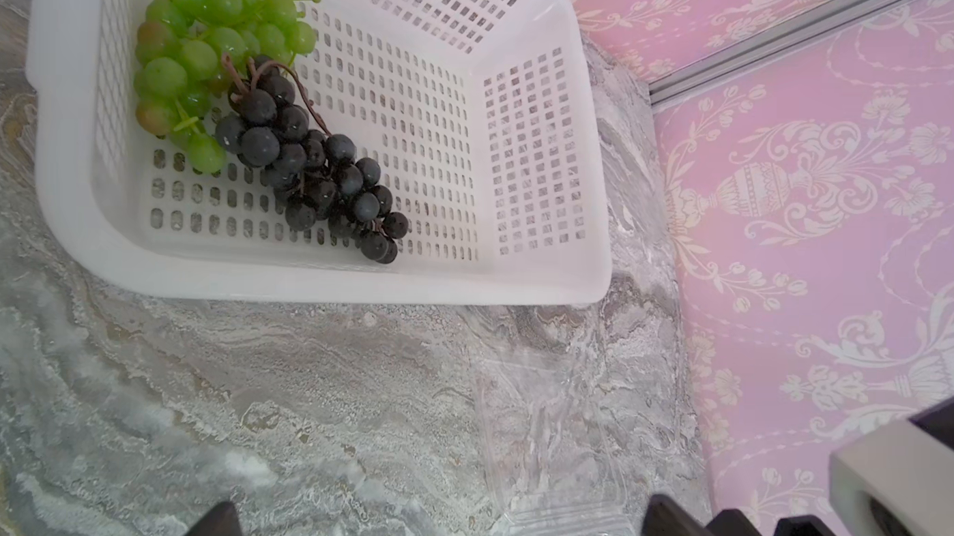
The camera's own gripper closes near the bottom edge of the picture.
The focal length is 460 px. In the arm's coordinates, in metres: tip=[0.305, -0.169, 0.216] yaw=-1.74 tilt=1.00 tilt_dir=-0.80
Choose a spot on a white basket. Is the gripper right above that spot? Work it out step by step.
White basket: pixel (443, 71)
Spot straight below the gripper: (176, 447)
Offset right in the image ≈ 0.177 m
Offset up in the image ≈ 0.297 m
Image right, in the arm's axes = (cos(yaw), sin(yaw)) = (cos(-1.74), sin(-1.74)) = (-0.168, -0.986)
Image up, in the arm's axes = (-sin(yaw), cos(yaw)) = (0.986, -0.168)
Move = offset right × image right + offset up × image up = 0.177 × (-0.168, -0.986) + 0.297 × (0.986, -0.168) = (0.263, -0.224) m
Target = tip + move = (0.305, -0.169) + (0.263, -0.224) = (0.568, -0.393) m
Length of the move = √(0.263² + (-0.224)²) = 0.345 m
Lined up (within 0.02 m)? 0.345 ≥ 0.02, so no
